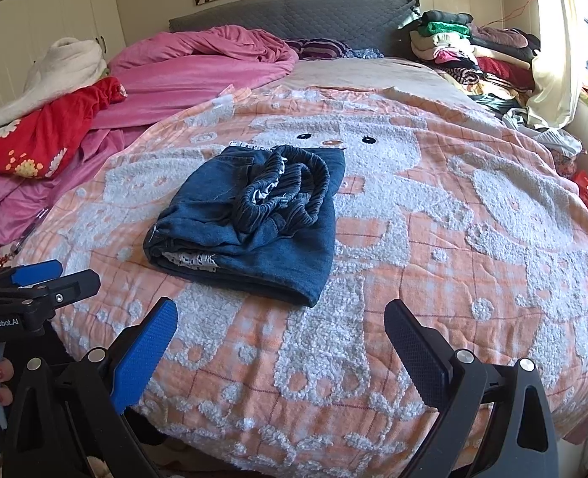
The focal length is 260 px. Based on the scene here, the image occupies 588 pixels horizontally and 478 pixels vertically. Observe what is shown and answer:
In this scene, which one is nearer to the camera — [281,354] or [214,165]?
[281,354]

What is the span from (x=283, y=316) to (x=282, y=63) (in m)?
1.17

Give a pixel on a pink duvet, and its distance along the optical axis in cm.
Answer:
(207, 67), 67.7 cm

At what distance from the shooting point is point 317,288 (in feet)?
0.65

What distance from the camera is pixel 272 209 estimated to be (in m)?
0.22

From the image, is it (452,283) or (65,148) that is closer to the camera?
(452,283)

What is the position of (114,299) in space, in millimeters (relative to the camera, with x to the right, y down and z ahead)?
(-197, 69, 229)

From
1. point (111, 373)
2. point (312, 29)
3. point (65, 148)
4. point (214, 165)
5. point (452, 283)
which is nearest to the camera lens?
point (111, 373)

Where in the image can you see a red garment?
[48, 134]

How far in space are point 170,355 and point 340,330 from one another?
0.490 ft

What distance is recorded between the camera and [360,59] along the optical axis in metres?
1.33

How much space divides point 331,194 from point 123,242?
0.27 metres

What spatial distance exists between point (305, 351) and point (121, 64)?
36.60 inches

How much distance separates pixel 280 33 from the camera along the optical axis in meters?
1.57

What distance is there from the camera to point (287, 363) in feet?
0.59

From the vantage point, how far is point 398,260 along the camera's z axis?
0.23m

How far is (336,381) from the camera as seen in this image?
17.0cm

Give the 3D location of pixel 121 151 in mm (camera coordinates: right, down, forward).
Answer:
(-435, -219, 518)

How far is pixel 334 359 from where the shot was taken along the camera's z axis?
0.585ft
